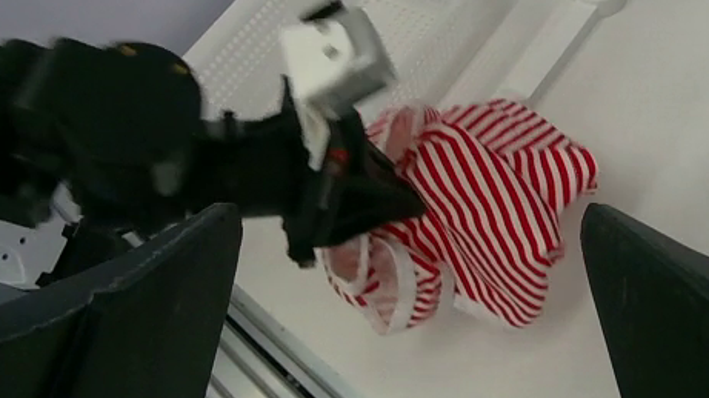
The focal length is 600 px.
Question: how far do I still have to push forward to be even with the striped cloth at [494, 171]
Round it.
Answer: 16 centimeters from the fingertips.

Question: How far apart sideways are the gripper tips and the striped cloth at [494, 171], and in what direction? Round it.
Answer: Probably 5 centimeters to the right.

